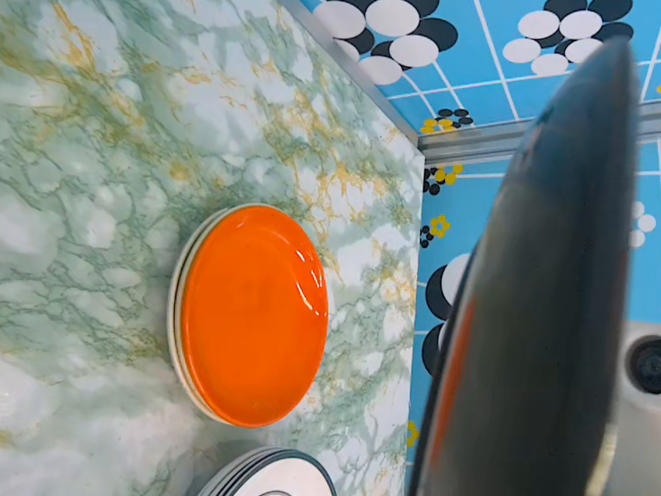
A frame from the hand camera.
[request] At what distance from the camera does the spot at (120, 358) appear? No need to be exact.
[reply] 34 centimetres.
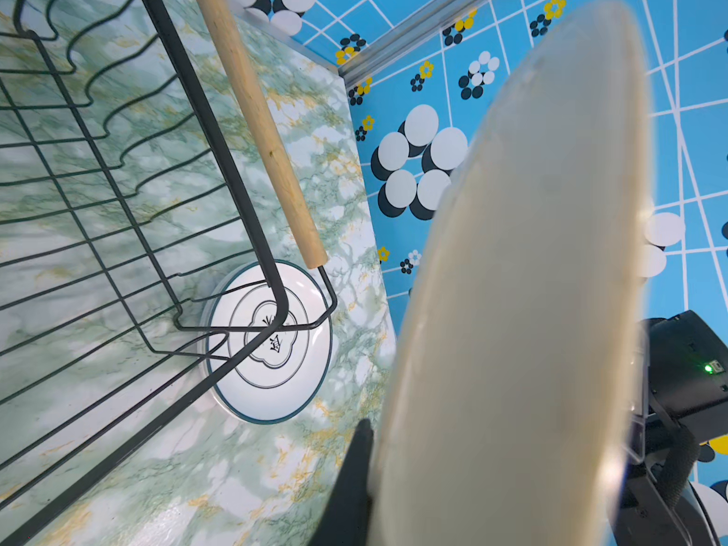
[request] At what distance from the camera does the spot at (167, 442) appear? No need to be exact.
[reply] 33 centimetres.
